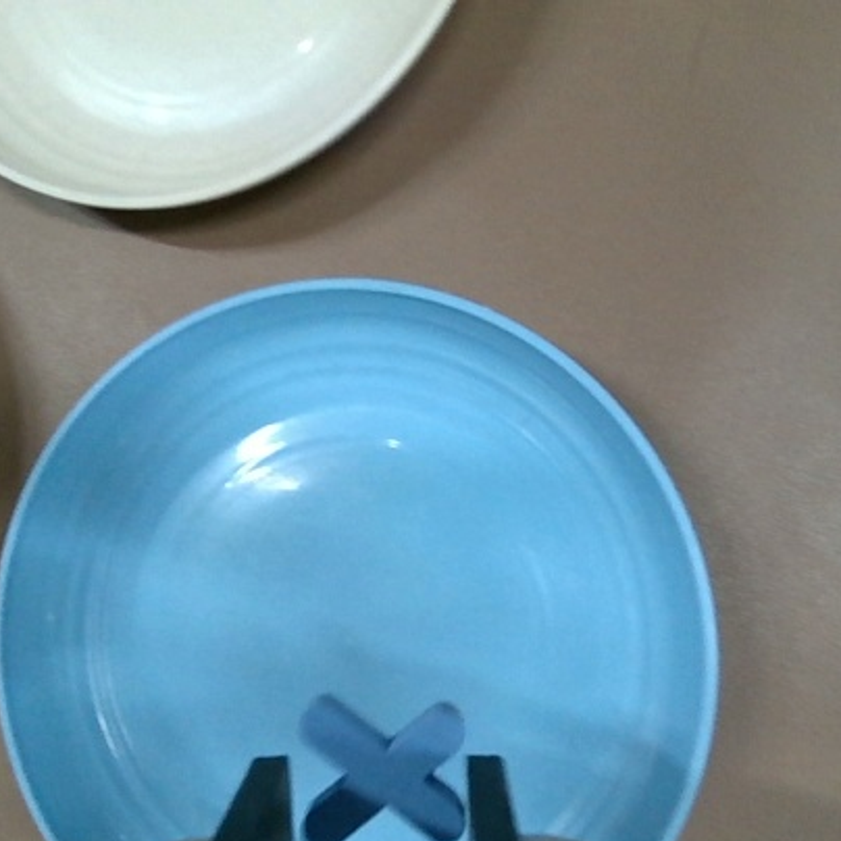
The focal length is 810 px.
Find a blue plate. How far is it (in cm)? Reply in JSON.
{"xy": [344, 525], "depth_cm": 23.2}
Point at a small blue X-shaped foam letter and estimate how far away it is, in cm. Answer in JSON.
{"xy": [390, 771], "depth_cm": 16.2}
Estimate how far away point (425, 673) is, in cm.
22.7
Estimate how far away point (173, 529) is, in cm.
24.1
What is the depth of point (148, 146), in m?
0.244
